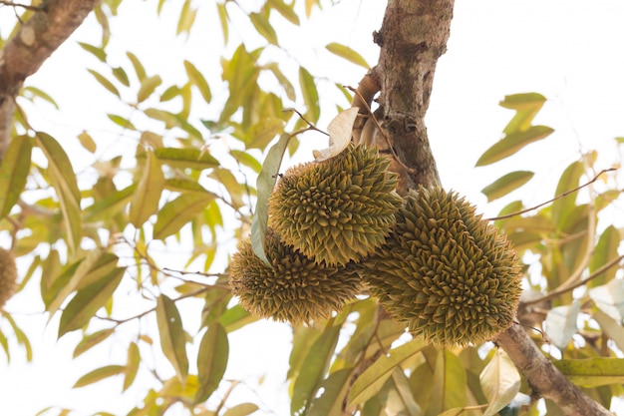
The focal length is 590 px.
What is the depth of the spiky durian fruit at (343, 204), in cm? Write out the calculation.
Opposite edges: (268, 204), (401, 204)
Actual span ≈ 19.4 cm
Apparent span = 401 − 268 = 133 px
Distance from the camera = focal length × actual span / apparent span = 590 × 19.4 / 133 = 86.1 cm
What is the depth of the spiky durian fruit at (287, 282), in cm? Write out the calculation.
Opposite edges: (234, 253), (350, 301)
Actual span ≈ 20.1 cm
Apparent span = √((350 − 234)² + (301 − 253)²) = 126 px
Distance from the camera = focal length × actual span / apparent span = 590 × 20.1 / 126 = 94.1 cm
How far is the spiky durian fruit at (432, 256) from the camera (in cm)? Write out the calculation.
Opposite edges: (395, 214), (515, 319)
Actual span ≈ 24.0 cm
Apparent span = √((515 − 395)² + (319 − 214)²) = 159 px
Distance from the camera = focal length × actual span / apparent span = 590 × 24.0 / 159 = 89.1 cm
